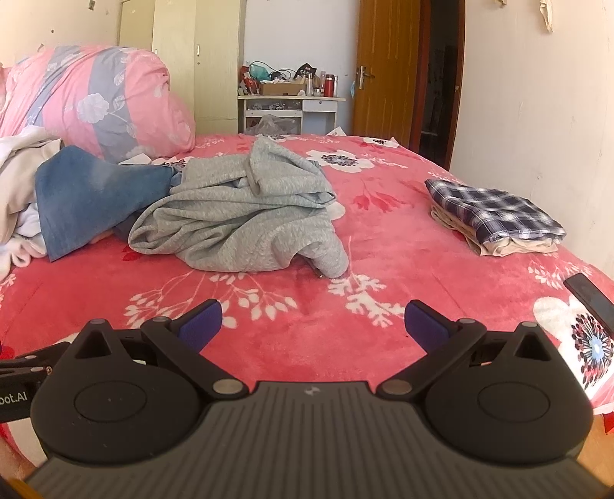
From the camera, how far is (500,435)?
4.2 centimetres

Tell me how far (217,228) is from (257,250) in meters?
0.07

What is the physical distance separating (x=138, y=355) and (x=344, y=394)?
0.07m

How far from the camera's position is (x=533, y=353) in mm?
73

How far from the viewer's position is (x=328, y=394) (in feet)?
0.20

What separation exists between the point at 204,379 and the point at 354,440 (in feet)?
0.13

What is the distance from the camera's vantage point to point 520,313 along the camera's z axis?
0.33 metres

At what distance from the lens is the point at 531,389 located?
51 millimetres

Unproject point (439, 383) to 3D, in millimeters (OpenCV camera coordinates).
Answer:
(31, 31, 61)

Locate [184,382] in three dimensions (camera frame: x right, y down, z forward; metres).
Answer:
(-0.032, 0.031, 0.060)

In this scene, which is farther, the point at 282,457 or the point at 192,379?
the point at 192,379

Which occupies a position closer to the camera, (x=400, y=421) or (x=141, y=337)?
(x=400, y=421)

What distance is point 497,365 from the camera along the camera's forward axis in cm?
6.3

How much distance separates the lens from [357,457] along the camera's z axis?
42 millimetres

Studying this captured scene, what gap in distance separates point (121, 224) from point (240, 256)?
25.4 centimetres

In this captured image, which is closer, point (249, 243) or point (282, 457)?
point (282, 457)

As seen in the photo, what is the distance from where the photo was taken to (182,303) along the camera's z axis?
325mm
